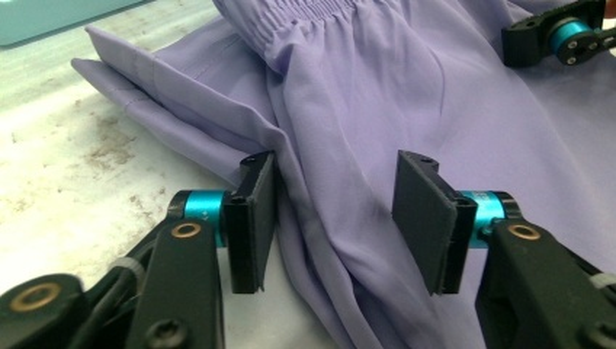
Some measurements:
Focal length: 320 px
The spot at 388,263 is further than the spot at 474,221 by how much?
The spot at 388,263 is farther from the camera than the spot at 474,221 by 2.1 centimetres.

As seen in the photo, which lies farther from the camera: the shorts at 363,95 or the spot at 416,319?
Checking the shorts at 363,95 against the spot at 416,319, the farther from the camera turns out to be the shorts at 363,95.

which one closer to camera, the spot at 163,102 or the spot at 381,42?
In the depth comparison of the spot at 163,102 and the spot at 381,42, the closer one is the spot at 163,102.

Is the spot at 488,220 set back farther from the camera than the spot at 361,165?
No.

